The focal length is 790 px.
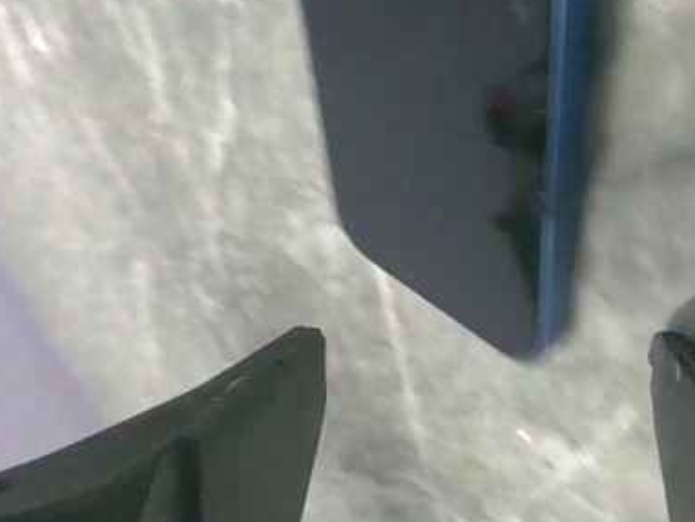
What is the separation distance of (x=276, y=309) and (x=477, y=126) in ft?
0.551

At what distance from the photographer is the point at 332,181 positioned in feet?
0.652

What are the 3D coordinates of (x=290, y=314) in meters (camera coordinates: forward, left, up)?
(0.291, 0.019, -0.019)

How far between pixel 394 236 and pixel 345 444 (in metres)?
0.149

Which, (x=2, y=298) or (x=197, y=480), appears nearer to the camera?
(x=197, y=480)

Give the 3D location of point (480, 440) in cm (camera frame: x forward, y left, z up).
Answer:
(22.3, -3.8, -5.1)

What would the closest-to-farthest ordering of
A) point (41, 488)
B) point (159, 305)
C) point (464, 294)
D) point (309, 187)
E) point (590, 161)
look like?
point (41, 488) → point (590, 161) → point (464, 294) → point (309, 187) → point (159, 305)

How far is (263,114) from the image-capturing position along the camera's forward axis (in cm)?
23.0

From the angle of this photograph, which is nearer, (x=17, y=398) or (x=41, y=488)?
(x=41, y=488)

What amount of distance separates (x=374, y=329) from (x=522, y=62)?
0.422 ft

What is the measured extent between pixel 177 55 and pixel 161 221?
11.3 centimetres

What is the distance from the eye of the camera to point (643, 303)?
0.469 feet

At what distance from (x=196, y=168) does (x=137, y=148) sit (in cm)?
5.0

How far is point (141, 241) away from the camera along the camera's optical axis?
1.295ft

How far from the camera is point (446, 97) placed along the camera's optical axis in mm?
147

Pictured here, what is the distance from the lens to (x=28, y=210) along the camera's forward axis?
57.4cm

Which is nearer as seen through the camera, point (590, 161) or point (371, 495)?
point (590, 161)

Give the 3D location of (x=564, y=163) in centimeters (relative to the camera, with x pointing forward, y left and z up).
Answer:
(13.4, -3.8, 1.7)

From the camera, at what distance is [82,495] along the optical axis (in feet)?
0.260

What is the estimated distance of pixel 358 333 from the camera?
0.830 feet

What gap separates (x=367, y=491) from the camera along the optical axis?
0.323m

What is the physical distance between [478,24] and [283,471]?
7.9 cm

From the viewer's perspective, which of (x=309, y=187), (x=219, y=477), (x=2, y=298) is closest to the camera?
(x=219, y=477)
